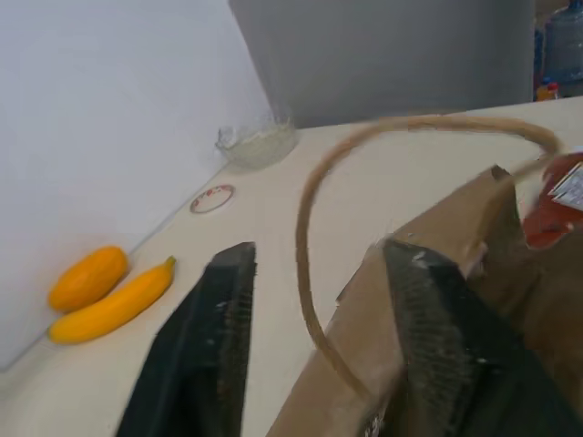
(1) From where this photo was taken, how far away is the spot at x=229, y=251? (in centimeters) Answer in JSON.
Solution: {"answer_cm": 9.2}
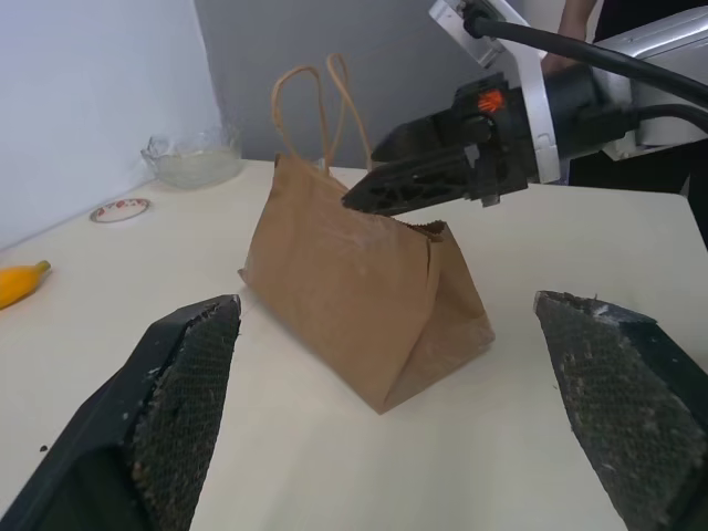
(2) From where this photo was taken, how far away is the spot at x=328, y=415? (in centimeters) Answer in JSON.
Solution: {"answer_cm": 29.8}
